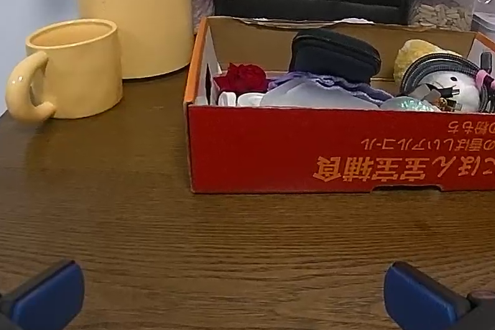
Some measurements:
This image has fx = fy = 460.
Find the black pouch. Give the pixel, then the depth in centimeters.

(334, 59), 34.6 cm

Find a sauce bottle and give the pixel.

not in frame

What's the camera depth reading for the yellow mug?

approx. 40.6 cm

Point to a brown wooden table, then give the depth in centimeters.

(172, 255), 27.7 cm

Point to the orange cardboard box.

(383, 155)

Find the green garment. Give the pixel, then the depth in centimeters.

green garment not found

